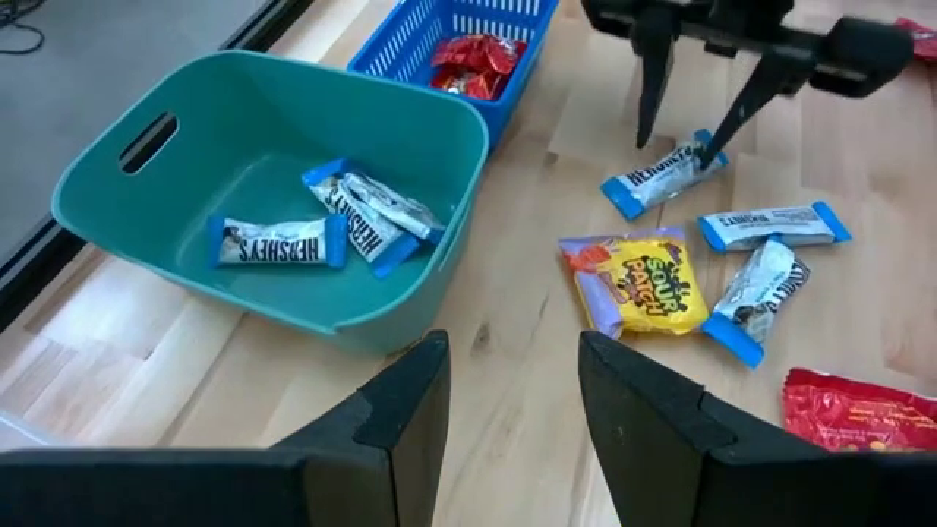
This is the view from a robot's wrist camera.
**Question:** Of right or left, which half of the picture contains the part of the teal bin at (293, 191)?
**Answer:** Left.

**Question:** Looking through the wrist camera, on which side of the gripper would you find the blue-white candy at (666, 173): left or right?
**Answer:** Right.

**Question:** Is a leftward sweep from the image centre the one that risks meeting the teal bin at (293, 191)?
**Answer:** Yes.

